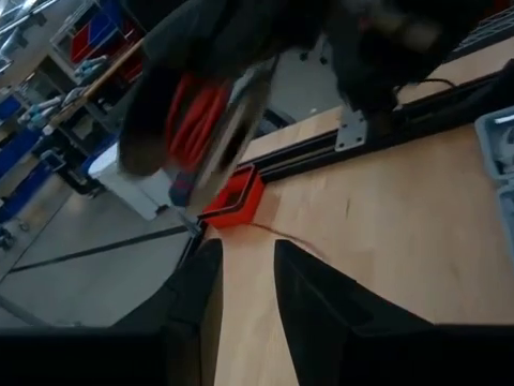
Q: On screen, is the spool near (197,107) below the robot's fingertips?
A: No.
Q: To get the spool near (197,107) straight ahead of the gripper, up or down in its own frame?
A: Shift up.
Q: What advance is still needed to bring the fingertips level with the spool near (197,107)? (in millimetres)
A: 39 millimetres from the fingertips.
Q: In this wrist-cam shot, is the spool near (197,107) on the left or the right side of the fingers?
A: Left!
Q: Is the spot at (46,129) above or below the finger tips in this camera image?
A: The spot at (46,129) appears above the finger tips in the camera image.
